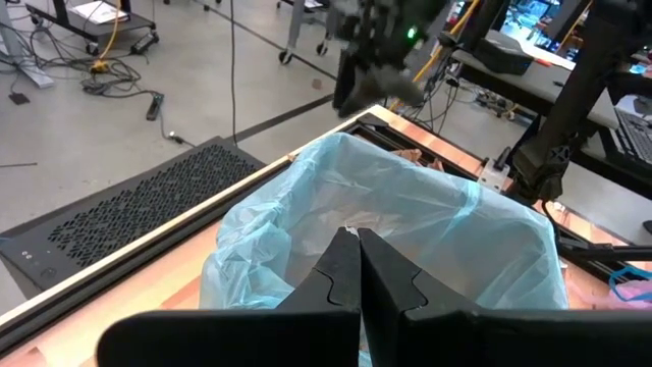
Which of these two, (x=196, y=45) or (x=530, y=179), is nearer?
(x=530, y=179)

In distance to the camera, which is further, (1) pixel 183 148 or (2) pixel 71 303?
(1) pixel 183 148

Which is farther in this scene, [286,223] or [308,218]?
[308,218]

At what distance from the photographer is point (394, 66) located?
375mm

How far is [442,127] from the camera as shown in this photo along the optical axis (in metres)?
2.953

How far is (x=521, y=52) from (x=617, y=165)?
38.6 centimetres

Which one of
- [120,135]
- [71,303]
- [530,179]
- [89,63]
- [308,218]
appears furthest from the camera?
[89,63]

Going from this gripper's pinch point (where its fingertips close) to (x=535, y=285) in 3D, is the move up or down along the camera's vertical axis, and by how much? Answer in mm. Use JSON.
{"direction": "down", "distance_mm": 54}

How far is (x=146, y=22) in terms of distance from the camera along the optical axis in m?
2.738

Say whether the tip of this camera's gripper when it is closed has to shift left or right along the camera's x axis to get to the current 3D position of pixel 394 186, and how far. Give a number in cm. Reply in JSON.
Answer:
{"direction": "right", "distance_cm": 4.8}

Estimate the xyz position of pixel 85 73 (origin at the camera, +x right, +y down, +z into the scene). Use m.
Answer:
(-1.618, -0.751, 2.167)

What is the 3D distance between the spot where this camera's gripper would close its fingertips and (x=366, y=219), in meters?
0.191

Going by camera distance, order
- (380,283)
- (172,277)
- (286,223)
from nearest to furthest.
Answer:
(380,283)
(286,223)
(172,277)

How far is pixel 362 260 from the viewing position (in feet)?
0.268

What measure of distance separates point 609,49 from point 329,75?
117.03 inches

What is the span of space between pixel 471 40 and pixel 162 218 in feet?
3.210

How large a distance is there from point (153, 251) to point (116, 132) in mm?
1779

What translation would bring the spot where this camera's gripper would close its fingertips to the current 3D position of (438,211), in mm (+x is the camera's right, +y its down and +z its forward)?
(85, 2, 176)

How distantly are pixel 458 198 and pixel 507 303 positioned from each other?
90 mm

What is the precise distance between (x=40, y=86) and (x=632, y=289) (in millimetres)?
2711

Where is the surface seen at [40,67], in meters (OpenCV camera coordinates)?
(-1.818, -0.752, 2.058)

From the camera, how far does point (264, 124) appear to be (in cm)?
231.4

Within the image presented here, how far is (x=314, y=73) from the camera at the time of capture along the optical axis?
10.544 ft

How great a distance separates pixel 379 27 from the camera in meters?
0.370

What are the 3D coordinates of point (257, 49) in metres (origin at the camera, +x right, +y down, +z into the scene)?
(-0.713, -1.372, 3.279)

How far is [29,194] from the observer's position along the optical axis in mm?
1405

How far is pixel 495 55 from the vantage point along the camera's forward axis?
89.4 centimetres
